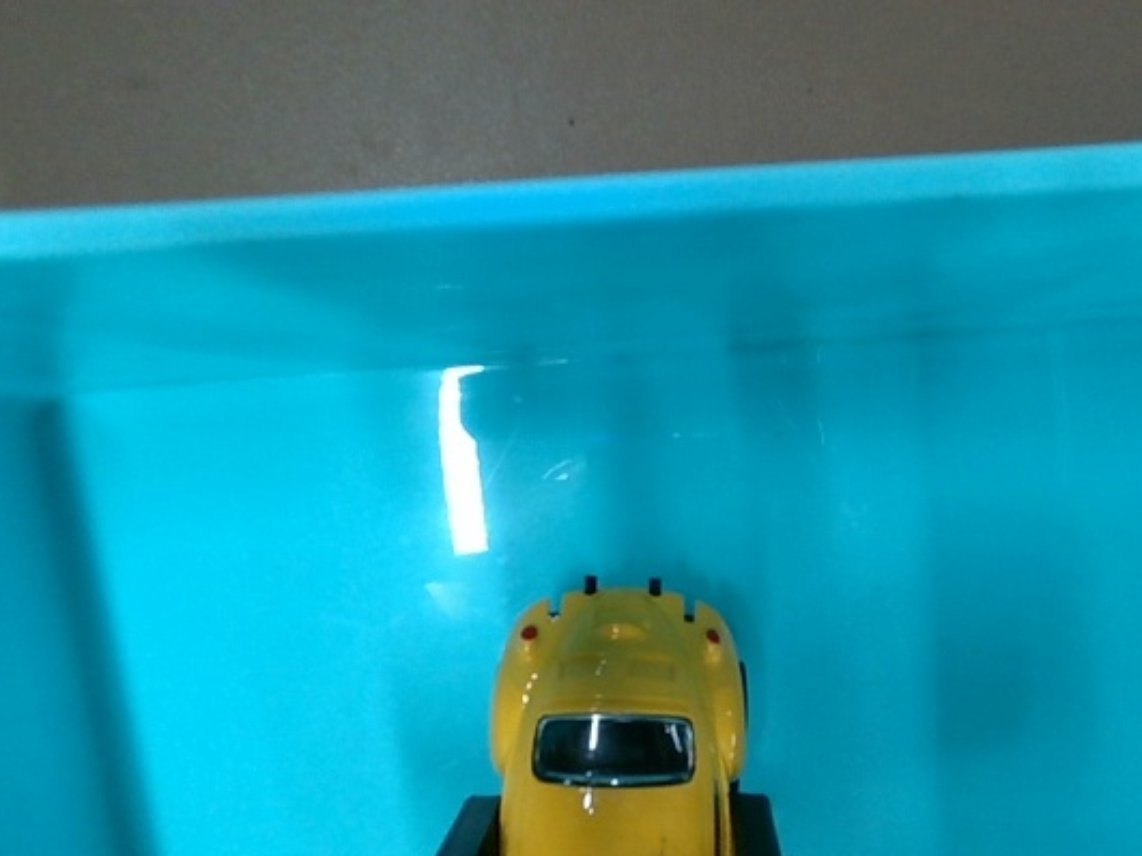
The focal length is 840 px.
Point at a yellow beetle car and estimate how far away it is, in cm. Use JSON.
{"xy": [620, 697], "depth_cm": 14.2}
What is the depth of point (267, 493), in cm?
18.0
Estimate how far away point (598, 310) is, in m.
0.132
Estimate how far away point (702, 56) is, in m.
0.173
